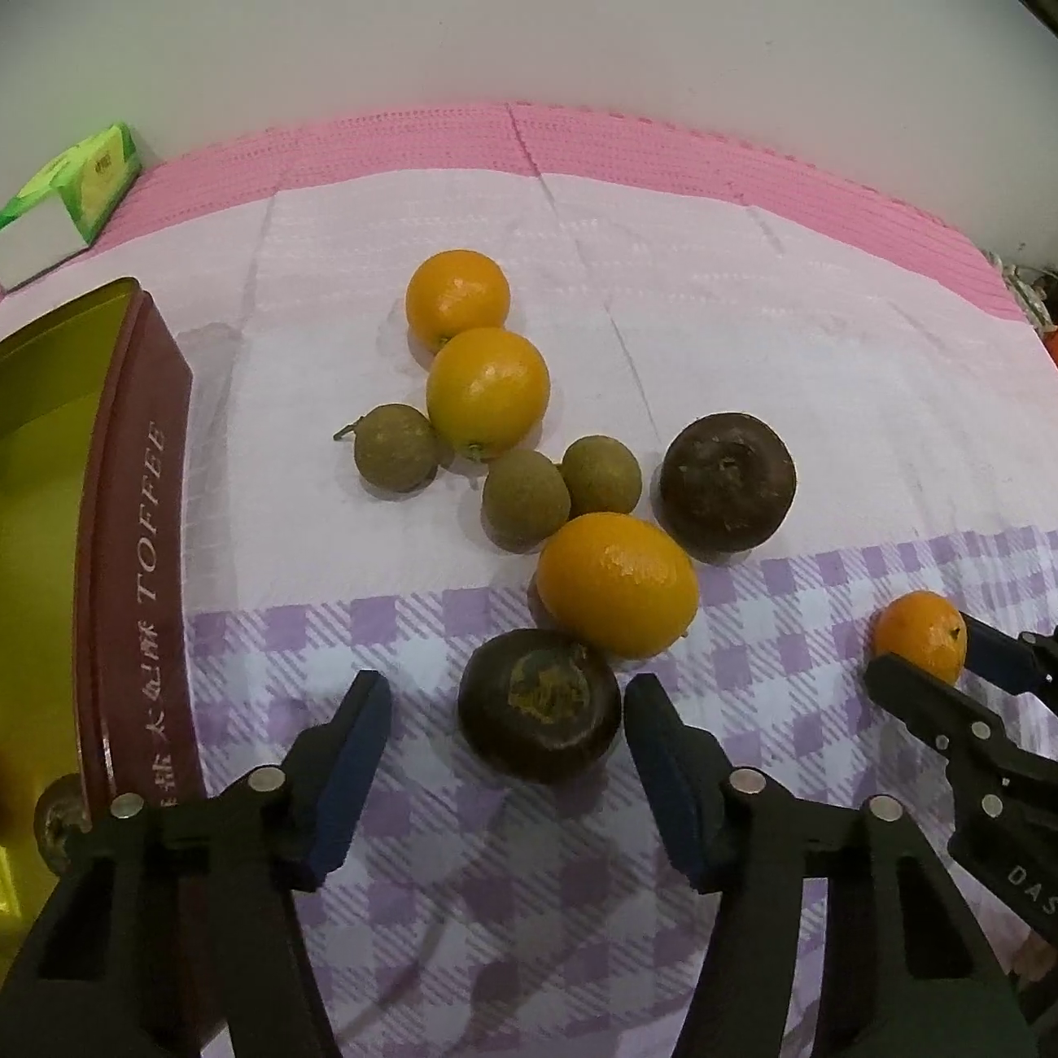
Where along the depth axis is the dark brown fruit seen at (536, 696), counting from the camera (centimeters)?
The photo places the dark brown fruit seen at (536, 696) at a depth of 10.7 cm.
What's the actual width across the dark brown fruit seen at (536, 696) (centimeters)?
The span of the dark brown fruit seen at (536, 696) from edge to edge is 3.8 cm.
